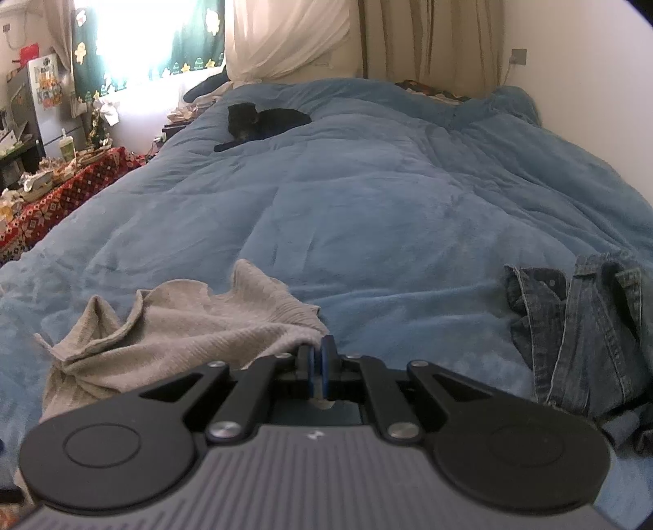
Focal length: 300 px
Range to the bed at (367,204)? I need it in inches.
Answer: 15.3 inches
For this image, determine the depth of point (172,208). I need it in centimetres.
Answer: 48.6 centimetres
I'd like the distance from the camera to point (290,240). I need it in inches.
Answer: 14.1 inches
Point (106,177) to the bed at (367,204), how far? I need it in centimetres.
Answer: 152.1 centimetres
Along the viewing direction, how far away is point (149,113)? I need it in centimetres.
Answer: 183.5 centimetres
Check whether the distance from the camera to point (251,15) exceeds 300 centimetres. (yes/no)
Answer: no
